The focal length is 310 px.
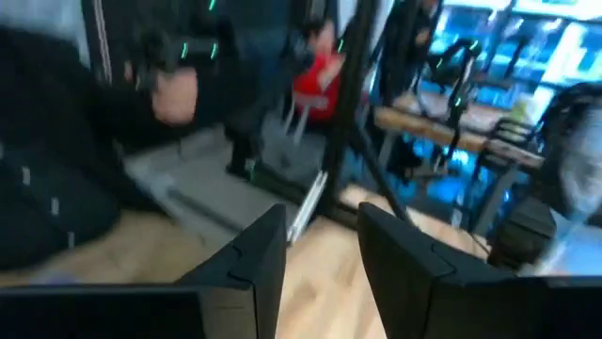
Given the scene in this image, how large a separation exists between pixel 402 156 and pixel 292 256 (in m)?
1.36

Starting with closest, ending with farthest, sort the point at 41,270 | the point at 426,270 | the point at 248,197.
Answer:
1. the point at 426,270
2. the point at 41,270
3. the point at 248,197

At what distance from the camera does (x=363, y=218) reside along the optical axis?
0.327 feet

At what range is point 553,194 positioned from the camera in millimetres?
262

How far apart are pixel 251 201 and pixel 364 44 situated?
0.41m

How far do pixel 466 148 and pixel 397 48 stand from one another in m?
0.67

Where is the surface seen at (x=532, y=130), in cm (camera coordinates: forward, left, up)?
(29.6, -22.8, 3.6)

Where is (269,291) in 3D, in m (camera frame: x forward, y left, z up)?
(0.072, 0.007, -0.029)

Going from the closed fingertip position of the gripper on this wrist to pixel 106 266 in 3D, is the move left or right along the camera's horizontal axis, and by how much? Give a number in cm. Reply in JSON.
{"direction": "left", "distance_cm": 31.3}

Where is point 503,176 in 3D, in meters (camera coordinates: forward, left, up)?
(0.321, -0.216, -0.010)

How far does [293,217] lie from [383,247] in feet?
1.96

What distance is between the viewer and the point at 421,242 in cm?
7.5

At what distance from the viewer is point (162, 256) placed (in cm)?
51.8

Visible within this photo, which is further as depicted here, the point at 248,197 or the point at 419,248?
the point at 248,197

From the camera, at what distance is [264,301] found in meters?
0.07

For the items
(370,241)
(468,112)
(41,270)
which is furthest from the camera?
(468,112)

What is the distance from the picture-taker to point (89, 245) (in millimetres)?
510

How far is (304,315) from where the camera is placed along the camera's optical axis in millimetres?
459

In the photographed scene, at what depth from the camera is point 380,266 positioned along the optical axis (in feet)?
0.29

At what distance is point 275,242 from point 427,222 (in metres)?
0.72

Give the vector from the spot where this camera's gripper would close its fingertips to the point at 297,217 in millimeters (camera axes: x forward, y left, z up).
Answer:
(514, 14, -85)

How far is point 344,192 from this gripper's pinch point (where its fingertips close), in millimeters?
683

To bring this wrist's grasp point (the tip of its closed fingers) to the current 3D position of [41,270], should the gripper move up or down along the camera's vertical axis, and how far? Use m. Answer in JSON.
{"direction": "down", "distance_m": 0.135}

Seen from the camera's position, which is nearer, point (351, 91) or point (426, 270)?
point (426, 270)

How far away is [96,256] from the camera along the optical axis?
1.614ft

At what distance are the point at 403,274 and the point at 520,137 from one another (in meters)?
0.31

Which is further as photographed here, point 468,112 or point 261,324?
point 468,112
